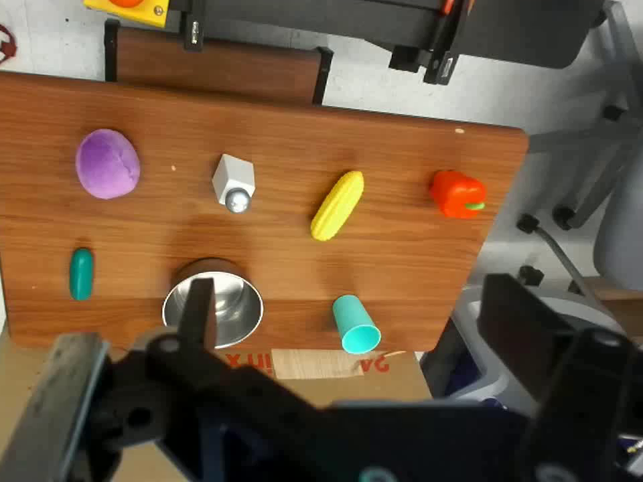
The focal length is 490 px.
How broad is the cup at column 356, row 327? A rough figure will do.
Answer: 2 inches.
